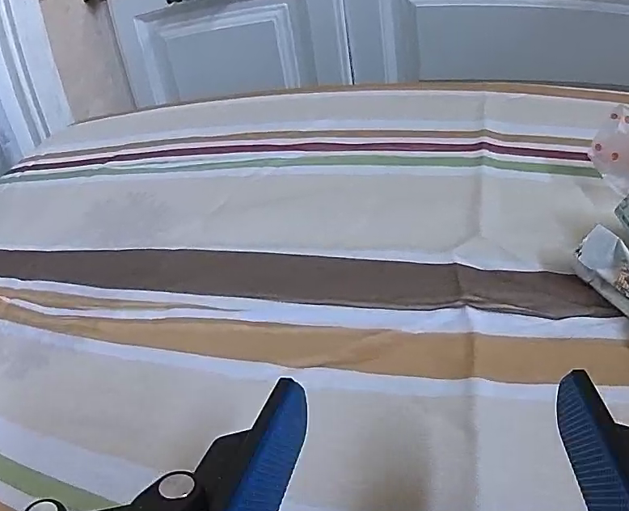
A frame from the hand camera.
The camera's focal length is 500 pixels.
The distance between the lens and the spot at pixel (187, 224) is 29 centimetres.
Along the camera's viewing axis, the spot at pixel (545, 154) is 28 centimetres out.
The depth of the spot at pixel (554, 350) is 17 centimetres.
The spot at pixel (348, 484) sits 15 centimetres from the camera.
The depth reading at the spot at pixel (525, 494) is 13 centimetres.
